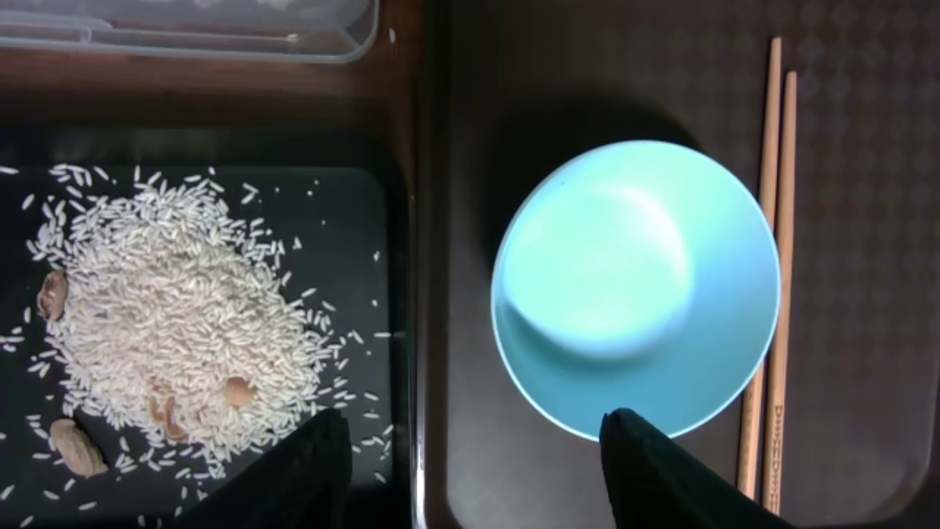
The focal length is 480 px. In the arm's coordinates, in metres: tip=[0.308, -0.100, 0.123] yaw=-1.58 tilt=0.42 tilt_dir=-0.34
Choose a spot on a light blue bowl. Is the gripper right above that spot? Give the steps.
Light blue bowl: pixel (635, 301)
Going straight down, the gripper lands at: (431, 322)
Gap right in the image ≈ 0.098 m
Gap up in the image ≈ 0.010 m
Image right, in the arm's axes = (cos(yaw), sin(yaw)) = (cos(-1.58), sin(-1.58)) = (-0.009, -1.000)
Image up, in the arm's axes = (-sin(yaw), cos(yaw)) = (1.000, -0.009)
Move = gap right · image right + gap up · image up = 0.098 · (-0.009, -1.000) + 0.010 · (1.000, -0.009) = (0.009, -0.098) m
Goal = tip + move = (0.308, -0.100) + (0.009, -0.098) = (0.317, -0.198) m
Distance to move = √(0.009² + (-0.098)²) = 0.098 m
Lined up (within 0.02 m)? 0.098 ≥ 0.02, so no
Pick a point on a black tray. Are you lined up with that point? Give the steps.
Black tray: pixel (347, 219)
Going straight down, the gripper lands at: (431, 322)
Gap right in the image ≈ -0.038 m
Gap up in the image ≈ 0.047 m
Image right, in the arm's axes = (cos(yaw), sin(yaw)) = (cos(-1.58), sin(-1.58)) = (-0.009, -1.000)
Image up, in the arm's axes = (-sin(yaw), cos(yaw)) = (1.000, -0.009)
Move = gap right · image right + gap up · image up = -0.038 · (-0.009, -1.000) + 0.047 · (1.000, -0.009) = (0.047, 0.038) m
Goal = tip + move = (0.308, -0.100) + (0.047, 0.038) = (0.355, -0.062) m
Distance to move = √(0.047² + 0.038²) = 0.060 m
Lined up (within 0.02 m)? 0.060 ≥ 0.02, so no
